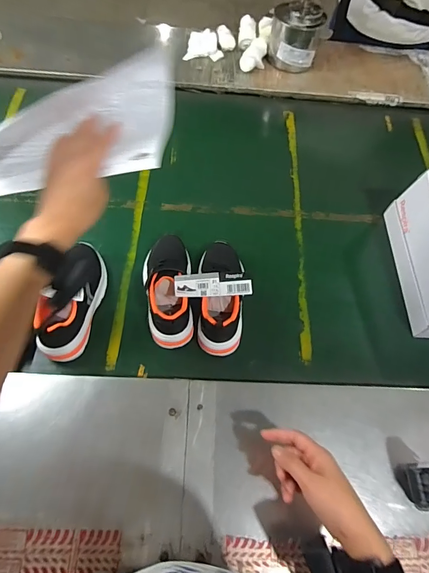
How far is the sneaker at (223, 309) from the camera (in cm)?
66.9
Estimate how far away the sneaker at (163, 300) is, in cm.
66.8
